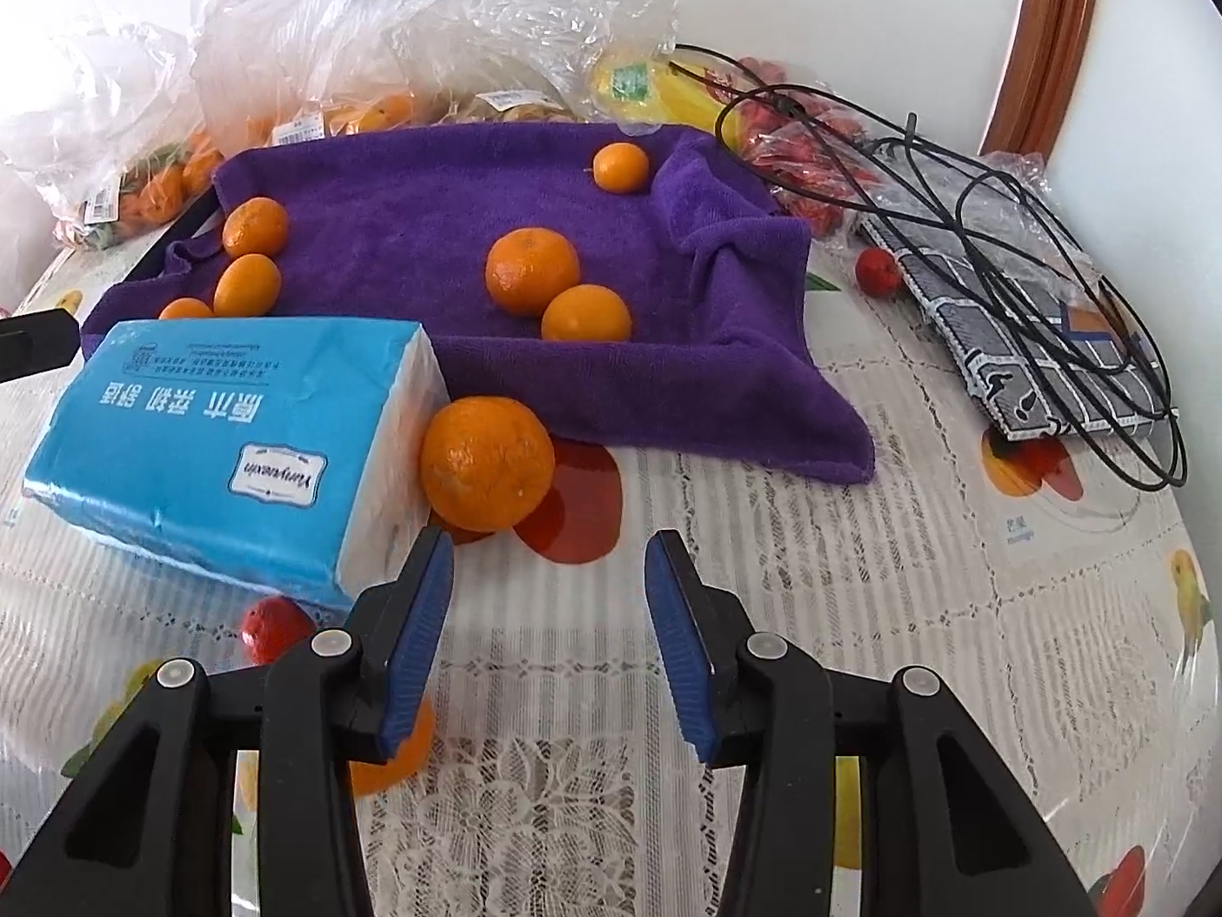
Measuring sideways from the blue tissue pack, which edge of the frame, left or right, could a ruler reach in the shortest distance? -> Left.
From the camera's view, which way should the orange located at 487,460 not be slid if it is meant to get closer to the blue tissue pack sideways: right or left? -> Right.
